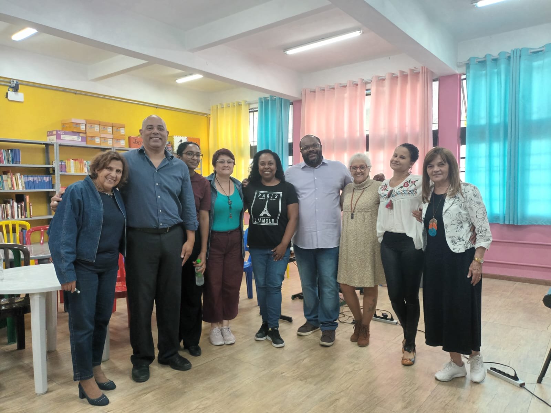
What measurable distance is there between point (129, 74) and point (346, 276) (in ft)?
19.6

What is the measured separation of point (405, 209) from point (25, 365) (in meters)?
2.65

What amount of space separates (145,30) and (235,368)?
3826 millimetres

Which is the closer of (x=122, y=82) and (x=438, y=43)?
(x=438, y=43)

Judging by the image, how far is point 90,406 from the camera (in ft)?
6.95

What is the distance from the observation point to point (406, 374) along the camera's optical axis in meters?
2.49

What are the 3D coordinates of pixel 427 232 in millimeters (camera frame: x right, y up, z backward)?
(885, -150, -2346)

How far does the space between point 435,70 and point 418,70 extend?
35cm

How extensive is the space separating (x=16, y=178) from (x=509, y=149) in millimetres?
6518

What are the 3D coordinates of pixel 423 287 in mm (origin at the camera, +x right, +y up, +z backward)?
(864, -477, -2354)

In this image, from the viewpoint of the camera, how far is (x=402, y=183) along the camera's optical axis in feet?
8.54

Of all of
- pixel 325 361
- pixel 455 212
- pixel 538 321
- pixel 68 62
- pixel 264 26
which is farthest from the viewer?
pixel 68 62

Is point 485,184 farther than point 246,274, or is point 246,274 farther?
point 485,184

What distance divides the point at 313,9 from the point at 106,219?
9.20 feet

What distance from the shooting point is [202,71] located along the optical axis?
5.26 metres

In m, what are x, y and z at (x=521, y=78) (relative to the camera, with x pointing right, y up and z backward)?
(2.99, 1.56, -4.90)

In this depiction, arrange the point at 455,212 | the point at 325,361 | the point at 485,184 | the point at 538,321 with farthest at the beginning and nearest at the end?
1. the point at 485,184
2. the point at 538,321
3. the point at 325,361
4. the point at 455,212

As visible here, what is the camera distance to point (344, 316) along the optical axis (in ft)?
11.9

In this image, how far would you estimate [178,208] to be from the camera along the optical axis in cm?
249

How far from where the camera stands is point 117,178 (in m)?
2.19

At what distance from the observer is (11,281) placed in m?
2.30

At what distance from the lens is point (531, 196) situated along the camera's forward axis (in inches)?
195

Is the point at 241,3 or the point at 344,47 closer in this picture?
the point at 241,3
